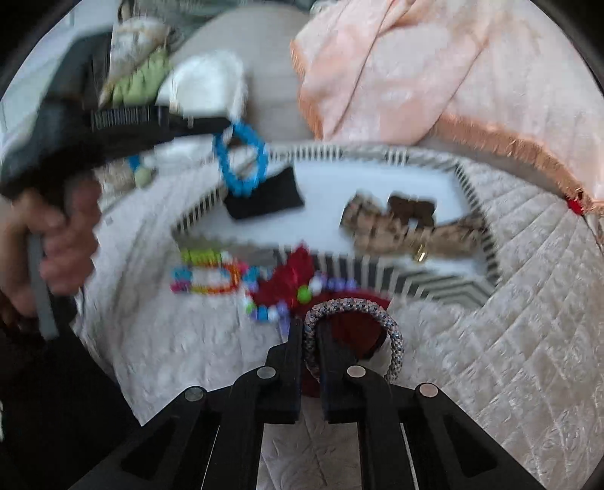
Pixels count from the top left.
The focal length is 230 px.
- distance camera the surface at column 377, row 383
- The depth is 72 mm.
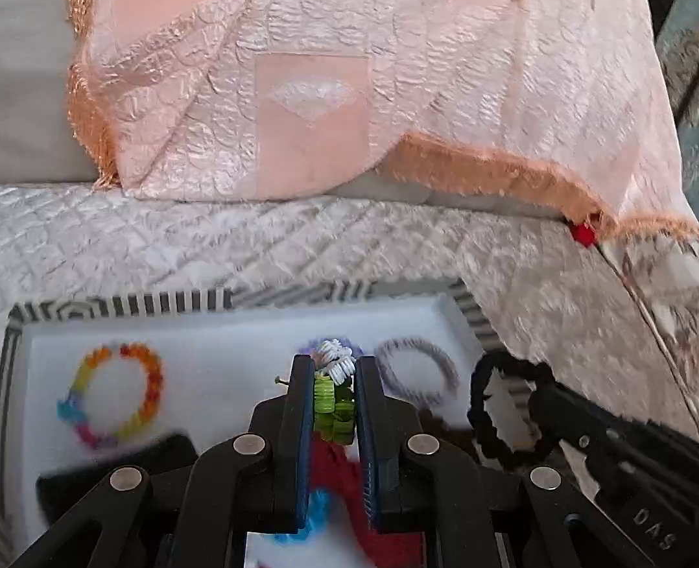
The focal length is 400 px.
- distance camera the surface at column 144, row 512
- The depth is 59 mm.
